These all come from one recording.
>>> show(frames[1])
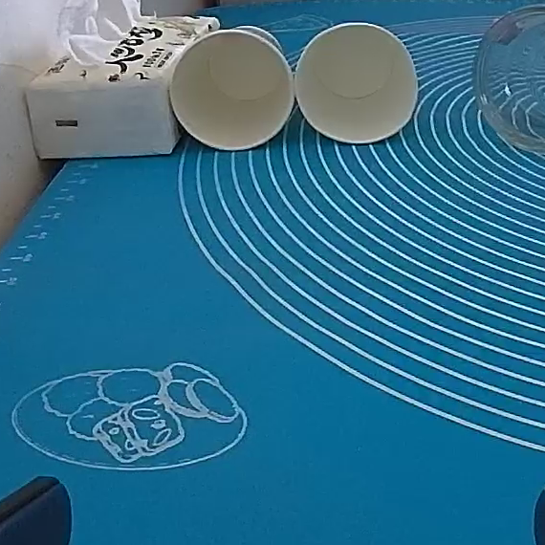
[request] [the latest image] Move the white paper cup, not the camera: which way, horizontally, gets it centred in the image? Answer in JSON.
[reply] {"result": "left"}
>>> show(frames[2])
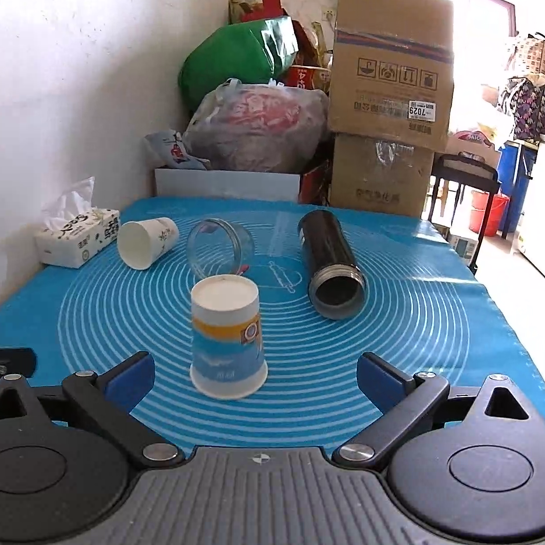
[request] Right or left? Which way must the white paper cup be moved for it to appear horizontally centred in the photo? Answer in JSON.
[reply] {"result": "right"}
